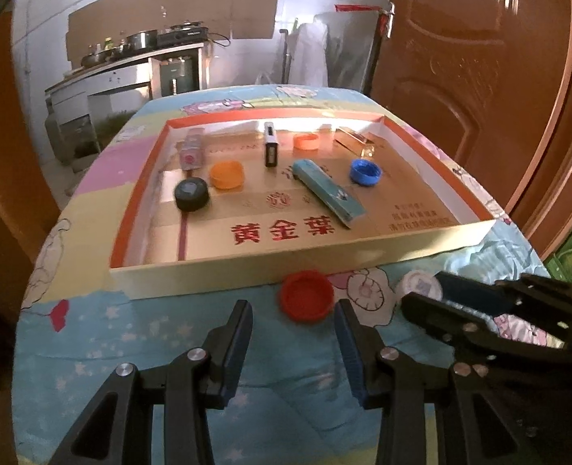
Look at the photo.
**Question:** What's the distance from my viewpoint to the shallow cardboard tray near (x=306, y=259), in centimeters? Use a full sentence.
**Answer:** Relative to the camera, the shallow cardboard tray near (x=306, y=259) sits at a depth of 14.0 cm.

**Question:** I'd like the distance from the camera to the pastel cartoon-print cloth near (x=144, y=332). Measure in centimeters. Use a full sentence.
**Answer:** Measured from the camera, the pastel cartoon-print cloth near (x=144, y=332) is 12.1 cm away.

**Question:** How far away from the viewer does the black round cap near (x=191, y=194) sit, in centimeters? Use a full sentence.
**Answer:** From where the picture was taken, the black round cap near (x=191, y=194) is about 18.4 cm away.

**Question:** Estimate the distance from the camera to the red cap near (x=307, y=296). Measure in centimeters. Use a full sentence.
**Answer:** The red cap near (x=307, y=296) is at a depth of 14.0 cm.

